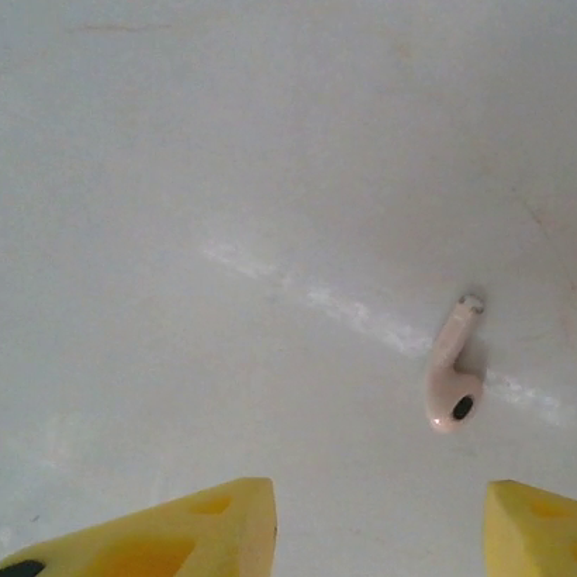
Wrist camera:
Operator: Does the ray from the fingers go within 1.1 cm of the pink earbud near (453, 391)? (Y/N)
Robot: N
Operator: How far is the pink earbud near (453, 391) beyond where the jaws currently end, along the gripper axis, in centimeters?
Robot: 4.7 cm
